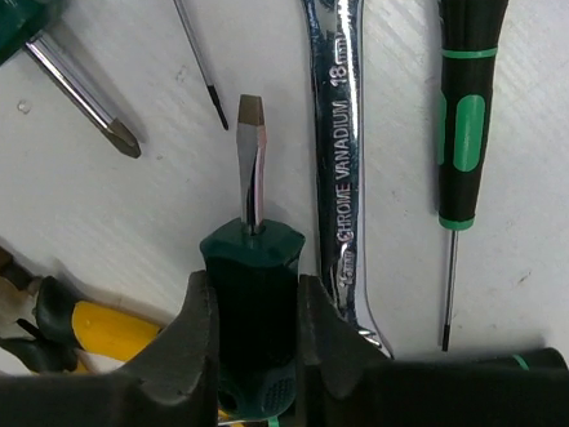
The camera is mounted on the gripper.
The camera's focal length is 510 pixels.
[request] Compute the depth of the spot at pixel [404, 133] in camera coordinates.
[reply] About 14.5 cm.
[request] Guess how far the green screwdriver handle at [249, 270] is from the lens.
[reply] About 12.4 cm.
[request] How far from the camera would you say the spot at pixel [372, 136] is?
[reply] About 14.6 cm.
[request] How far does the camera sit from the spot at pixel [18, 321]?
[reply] About 16.1 cm.
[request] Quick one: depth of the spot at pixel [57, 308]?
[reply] About 15.9 cm.
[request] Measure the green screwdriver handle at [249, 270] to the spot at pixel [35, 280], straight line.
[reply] About 8.2 cm.
